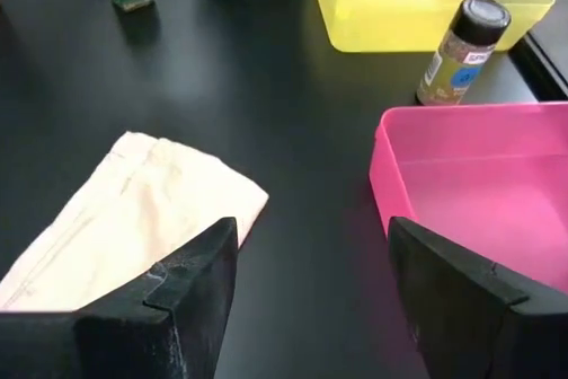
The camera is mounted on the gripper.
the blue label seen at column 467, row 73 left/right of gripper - Right
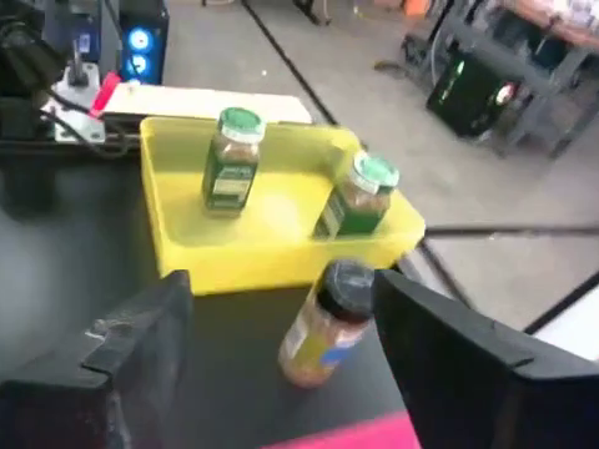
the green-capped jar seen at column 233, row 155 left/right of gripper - Left
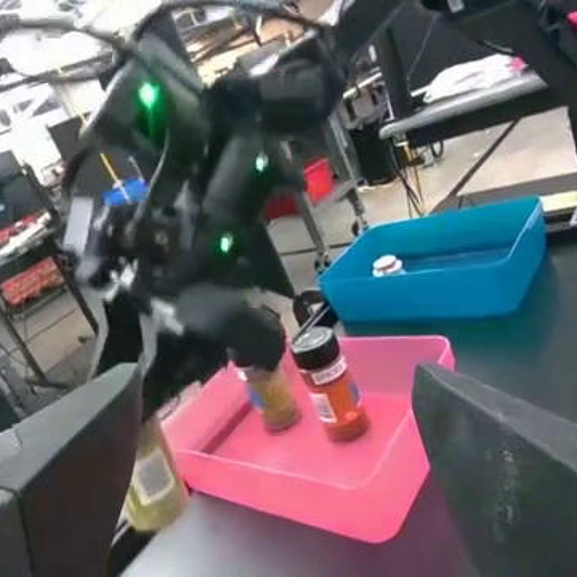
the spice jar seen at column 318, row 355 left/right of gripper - Right
